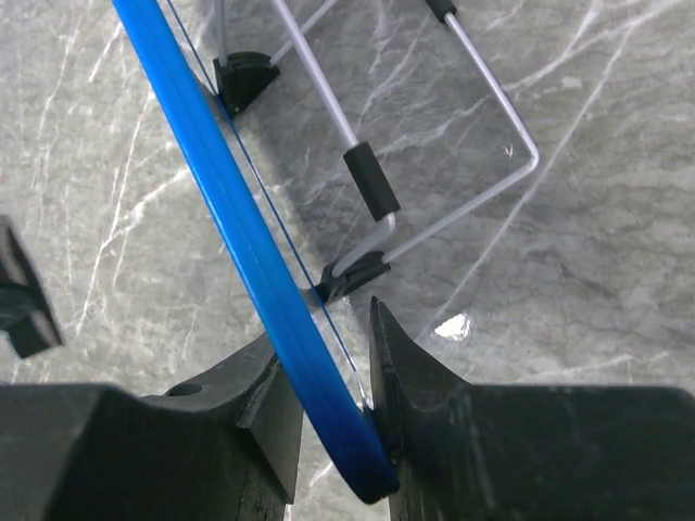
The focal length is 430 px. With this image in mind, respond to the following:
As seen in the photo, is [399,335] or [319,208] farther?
[319,208]

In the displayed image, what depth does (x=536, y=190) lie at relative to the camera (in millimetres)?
214

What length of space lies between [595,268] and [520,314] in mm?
43

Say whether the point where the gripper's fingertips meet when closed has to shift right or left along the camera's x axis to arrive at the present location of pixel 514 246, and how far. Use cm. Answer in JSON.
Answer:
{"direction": "right", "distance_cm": 8.8}

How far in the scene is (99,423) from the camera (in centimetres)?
3.4

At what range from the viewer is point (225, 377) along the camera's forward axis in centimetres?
8.3

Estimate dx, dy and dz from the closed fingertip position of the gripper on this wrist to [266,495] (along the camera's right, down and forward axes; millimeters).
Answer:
(-12, 26, -70)

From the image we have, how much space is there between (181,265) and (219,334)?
0.07m

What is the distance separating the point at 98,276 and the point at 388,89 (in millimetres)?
327

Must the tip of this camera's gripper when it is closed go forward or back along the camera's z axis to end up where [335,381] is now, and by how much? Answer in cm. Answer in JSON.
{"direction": "back", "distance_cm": 6.1}

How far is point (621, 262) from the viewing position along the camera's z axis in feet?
0.66

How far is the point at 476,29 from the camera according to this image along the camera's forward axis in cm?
22.0

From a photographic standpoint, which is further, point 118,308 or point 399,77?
point 118,308

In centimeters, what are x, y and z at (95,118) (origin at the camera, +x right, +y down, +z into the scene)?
(-23.6, -12.6, 38.1)

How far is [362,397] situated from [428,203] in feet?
0.41

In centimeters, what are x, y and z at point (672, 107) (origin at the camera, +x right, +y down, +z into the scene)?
(13.9, -6.6, 18.5)

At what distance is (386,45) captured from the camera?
9.62 inches

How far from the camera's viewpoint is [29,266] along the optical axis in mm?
215

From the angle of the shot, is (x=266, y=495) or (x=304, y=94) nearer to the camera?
(x=266, y=495)

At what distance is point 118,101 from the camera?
0.36 meters

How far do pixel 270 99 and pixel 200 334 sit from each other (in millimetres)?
190

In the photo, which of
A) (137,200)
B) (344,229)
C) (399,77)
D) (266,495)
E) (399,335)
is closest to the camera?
(266,495)

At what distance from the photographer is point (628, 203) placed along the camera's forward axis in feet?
0.64

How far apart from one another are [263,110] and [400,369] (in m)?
0.25

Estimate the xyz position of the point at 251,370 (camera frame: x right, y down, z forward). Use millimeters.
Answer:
(-21, 23, 87)

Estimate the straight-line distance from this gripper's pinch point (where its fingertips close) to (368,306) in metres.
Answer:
0.12

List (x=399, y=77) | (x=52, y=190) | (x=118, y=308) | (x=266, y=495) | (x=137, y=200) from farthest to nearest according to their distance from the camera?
(x=52, y=190), (x=118, y=308), (x=137, y=200), (x=399, y=77), (x=266, y=495)
